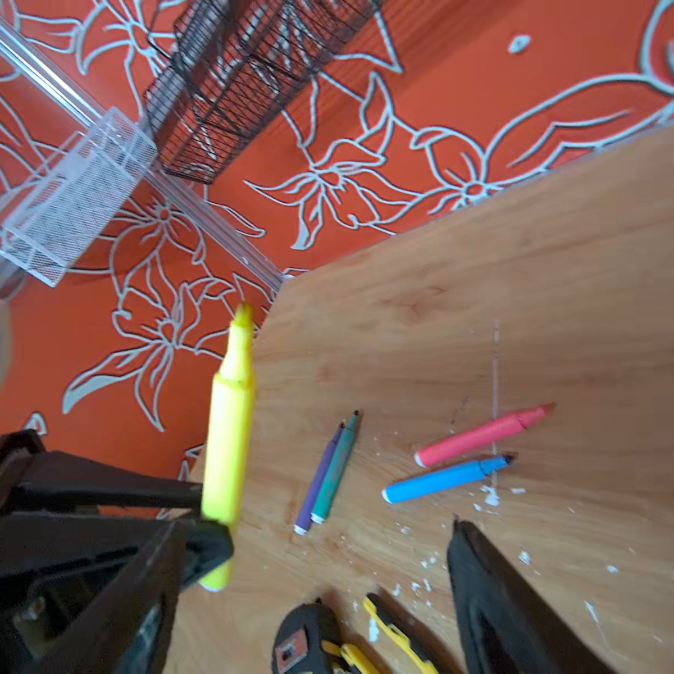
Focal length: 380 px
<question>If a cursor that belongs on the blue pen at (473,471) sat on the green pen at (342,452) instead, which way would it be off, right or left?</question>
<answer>Left.</answer>
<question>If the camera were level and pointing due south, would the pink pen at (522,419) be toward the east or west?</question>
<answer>West.</answer>
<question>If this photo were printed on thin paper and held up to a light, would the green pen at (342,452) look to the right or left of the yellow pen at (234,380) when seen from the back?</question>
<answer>Left.</answer>
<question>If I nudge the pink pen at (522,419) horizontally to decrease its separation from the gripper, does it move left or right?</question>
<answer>Left.</answer>
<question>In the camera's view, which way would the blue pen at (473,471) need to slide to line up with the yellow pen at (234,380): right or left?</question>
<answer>Left.</answer>
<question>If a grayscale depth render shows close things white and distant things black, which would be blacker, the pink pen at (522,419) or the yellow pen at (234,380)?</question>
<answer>The pink pen.</answer>
